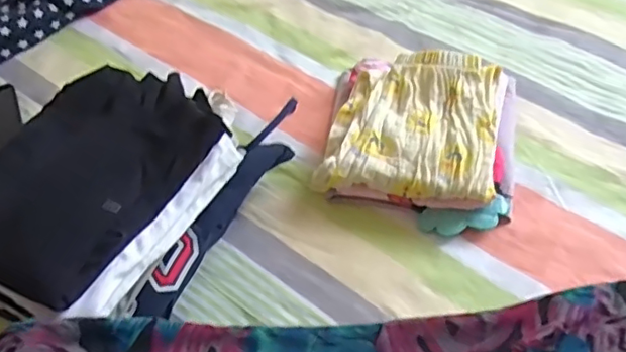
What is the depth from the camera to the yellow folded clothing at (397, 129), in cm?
76.4
